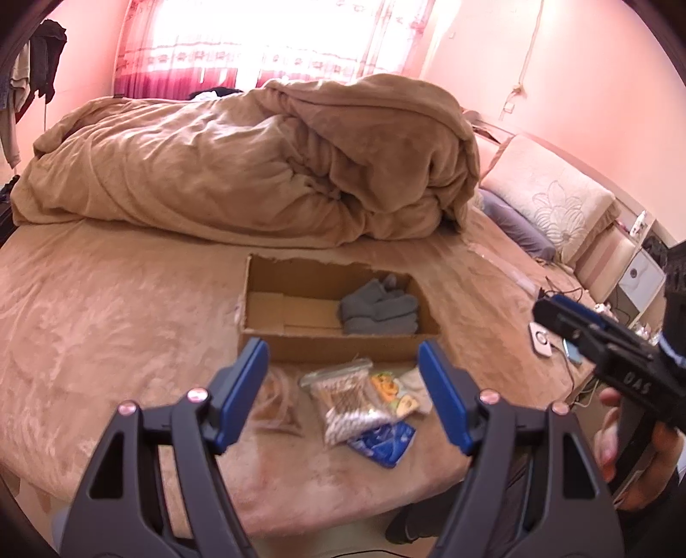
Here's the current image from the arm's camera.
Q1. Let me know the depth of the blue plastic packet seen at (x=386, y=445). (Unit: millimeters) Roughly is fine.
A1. 246 millimeters

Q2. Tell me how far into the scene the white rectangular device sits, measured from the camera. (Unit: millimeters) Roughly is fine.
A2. 458 millimeters

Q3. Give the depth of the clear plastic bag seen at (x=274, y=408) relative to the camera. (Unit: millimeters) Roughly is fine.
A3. 257 millimeters

